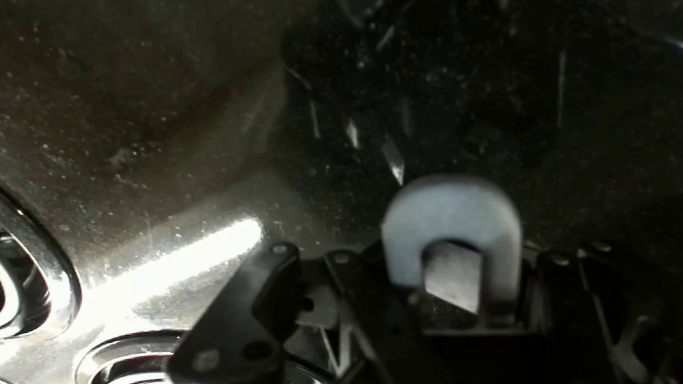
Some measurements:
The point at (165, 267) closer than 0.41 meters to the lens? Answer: yes
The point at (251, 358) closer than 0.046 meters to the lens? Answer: no
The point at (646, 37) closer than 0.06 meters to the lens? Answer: no
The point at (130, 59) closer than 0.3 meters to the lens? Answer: yes
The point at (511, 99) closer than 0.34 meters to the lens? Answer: yes
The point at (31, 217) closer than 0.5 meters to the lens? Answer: yes
